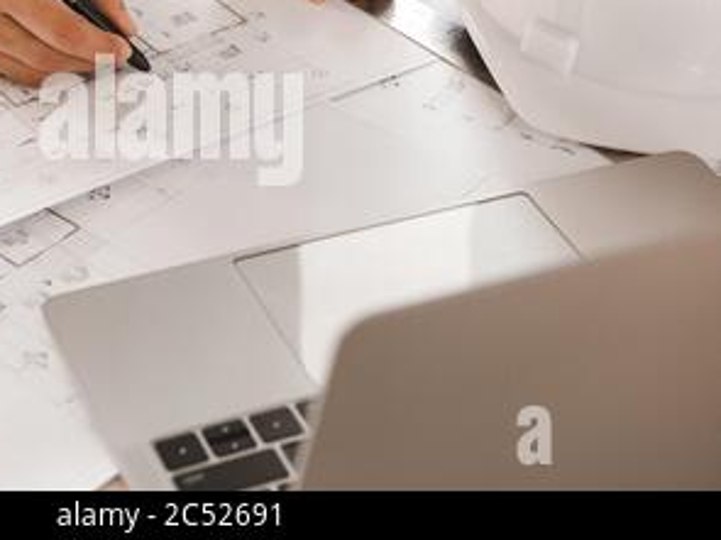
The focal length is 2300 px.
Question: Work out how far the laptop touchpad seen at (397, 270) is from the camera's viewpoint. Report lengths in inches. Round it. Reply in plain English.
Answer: In camera coordinates, the laptop touchpad seen at (397, 270) has a depth of 38 in.

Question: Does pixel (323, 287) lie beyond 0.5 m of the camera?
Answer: Yes.

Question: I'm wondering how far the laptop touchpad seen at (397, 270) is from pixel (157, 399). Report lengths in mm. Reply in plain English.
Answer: A straight line from pixel (157, 399) to the laptop touchpad seen at (397, 270) would be 123 mm long.

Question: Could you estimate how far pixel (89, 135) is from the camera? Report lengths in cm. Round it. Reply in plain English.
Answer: Pixel (89, 135) lies at roughly 104 cm from the camera.

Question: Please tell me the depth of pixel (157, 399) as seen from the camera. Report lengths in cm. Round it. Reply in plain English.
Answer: Measured from the camera, pixel (157, 399) is 90 cm away.

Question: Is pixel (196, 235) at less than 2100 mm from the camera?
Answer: Yes.

